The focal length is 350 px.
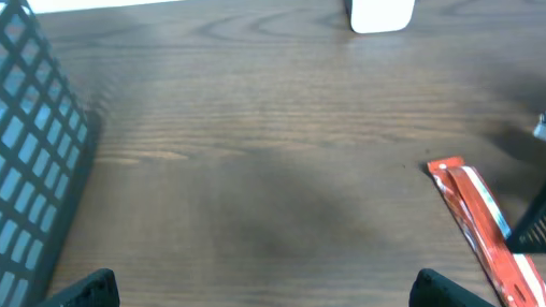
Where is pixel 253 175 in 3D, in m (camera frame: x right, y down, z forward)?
(-0.024, 0.026, 0.410)

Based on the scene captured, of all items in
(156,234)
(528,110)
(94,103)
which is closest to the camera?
(156,234)

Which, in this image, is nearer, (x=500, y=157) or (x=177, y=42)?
(x=500, y=157)

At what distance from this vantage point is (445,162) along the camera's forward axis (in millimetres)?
406

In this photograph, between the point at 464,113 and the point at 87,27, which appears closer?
the point at 464,113

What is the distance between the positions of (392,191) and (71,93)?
0.36 meters

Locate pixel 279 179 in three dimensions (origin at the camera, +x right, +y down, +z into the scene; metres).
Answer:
(0.008, 0.031, 0.405)

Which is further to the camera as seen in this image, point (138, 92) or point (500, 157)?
point (138, 92)

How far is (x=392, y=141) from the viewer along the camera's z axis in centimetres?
42.9

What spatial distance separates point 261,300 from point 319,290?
5.7 cm

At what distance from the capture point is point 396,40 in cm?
53.1

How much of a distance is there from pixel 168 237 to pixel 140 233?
33 millimetres

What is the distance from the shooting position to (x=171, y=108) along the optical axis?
0.47 m

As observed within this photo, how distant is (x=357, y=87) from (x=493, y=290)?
0.28m

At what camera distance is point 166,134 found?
17.69 inches

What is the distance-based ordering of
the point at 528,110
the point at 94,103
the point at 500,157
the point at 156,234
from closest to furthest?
1. the point at 156,234
2. the point at 500,157
3. the point at 528,110
4. the point at 94,103

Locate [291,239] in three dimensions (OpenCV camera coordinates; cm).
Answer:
(1.9, 9.1, 36.4)

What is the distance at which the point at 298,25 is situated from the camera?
56.3cm

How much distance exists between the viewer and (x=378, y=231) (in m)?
0.37

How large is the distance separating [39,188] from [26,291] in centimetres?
9.2

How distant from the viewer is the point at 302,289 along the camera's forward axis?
0.34 m

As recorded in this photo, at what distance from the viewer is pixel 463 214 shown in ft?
1.21

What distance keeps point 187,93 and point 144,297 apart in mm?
273
